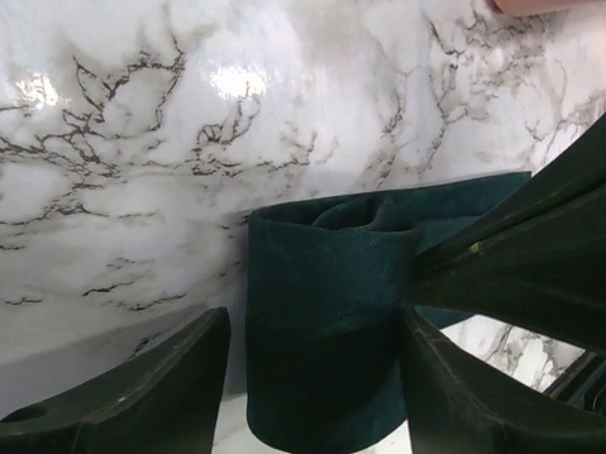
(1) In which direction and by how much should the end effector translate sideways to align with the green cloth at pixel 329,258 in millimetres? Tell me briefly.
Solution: 6 mm right, roughly.
